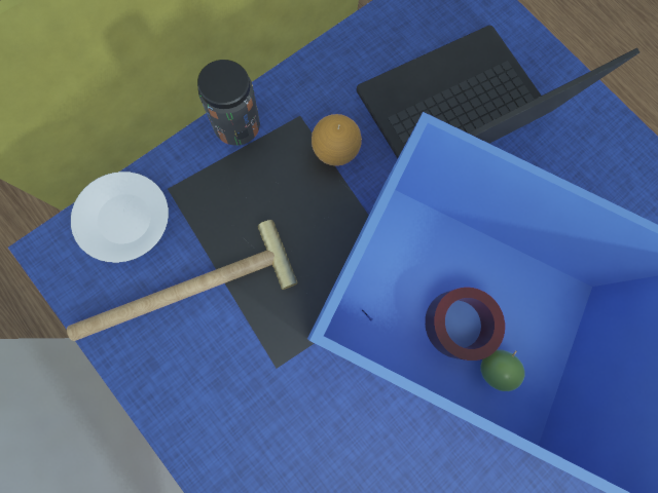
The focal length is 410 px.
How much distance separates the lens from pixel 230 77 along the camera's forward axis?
586mm

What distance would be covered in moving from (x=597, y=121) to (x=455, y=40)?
0.305 meters

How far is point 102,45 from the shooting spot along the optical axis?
0.761m

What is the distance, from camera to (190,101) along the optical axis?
106.2cm

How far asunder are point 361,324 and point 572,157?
492 mm

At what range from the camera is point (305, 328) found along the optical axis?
64.0 cm

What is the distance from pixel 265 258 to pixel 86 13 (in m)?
0.526

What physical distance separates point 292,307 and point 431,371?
24.0 centimetres

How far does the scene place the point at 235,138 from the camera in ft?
2.195

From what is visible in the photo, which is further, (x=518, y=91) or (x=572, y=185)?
(x=518, y=91)

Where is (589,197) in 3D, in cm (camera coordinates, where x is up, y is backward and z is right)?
(5.8, -47.8, 30.7)

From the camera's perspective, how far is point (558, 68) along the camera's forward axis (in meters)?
0.776

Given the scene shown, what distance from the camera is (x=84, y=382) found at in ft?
3.435

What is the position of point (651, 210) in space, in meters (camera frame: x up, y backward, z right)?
(0.065, -0.724, 0.576)

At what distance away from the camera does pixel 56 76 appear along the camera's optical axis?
0.747 m

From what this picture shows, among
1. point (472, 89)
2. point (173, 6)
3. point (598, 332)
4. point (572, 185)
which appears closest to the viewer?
point (572, 185)

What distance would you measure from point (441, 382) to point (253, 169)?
46.3 centimetres

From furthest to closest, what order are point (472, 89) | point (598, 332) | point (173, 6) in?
point (173, 6)
point (472, 89)
point (598, 332)

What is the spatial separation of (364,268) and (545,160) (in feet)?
1.279

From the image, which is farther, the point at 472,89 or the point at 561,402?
the point at 472,89

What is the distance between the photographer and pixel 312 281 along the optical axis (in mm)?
656

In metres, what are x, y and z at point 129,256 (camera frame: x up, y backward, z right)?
(-0.015, -0.631, -0.311)

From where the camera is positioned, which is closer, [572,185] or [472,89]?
[572,185]
